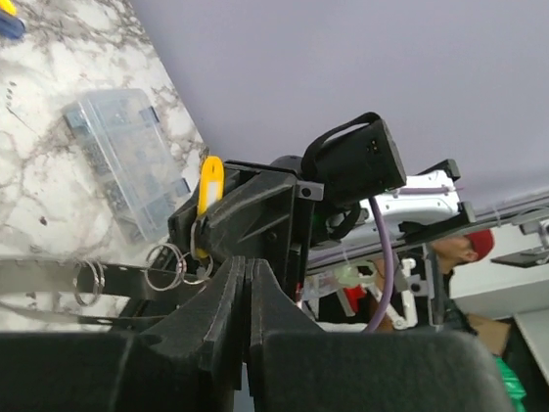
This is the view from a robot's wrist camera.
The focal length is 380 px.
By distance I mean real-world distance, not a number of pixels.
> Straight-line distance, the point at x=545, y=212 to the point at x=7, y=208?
902 mm
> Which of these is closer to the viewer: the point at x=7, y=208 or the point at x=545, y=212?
the point at x=7, y=208
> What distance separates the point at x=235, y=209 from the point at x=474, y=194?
775 mm
